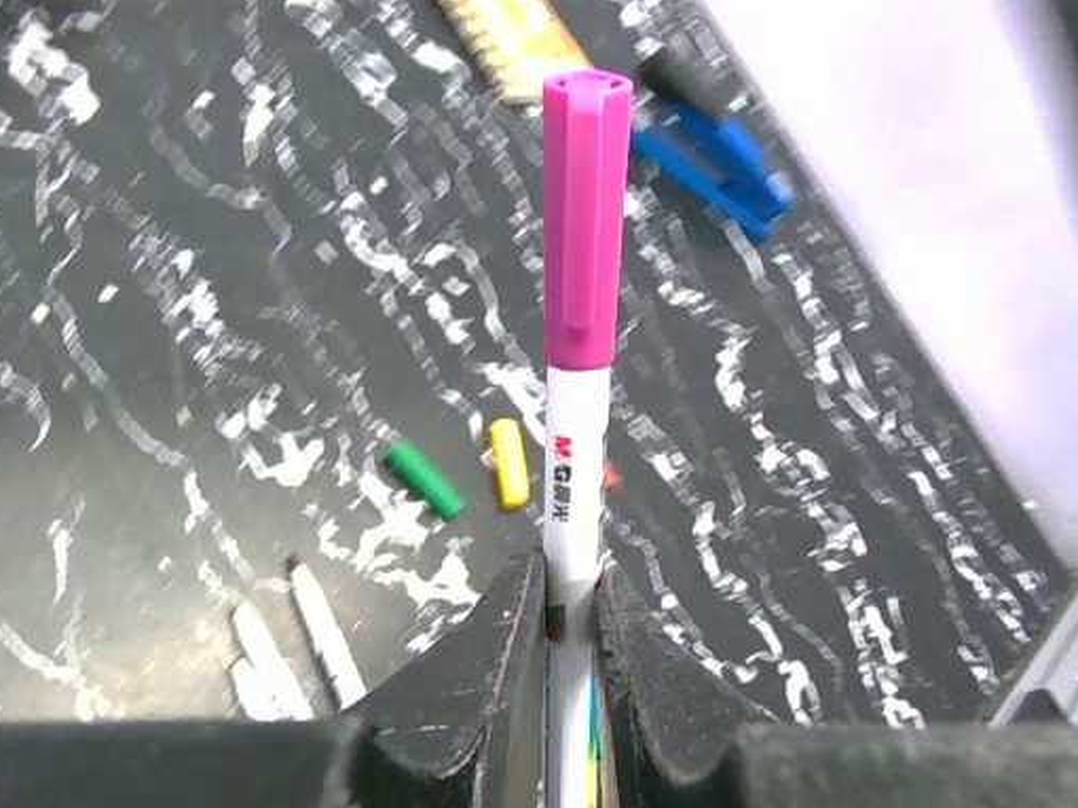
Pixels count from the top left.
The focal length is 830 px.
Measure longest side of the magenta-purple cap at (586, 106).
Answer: 42 millimeters.
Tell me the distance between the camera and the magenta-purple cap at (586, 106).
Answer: 111 millimeters.
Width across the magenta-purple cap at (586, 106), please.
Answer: 11 millimeters.
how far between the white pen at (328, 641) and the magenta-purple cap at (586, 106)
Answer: 261 millimeters.
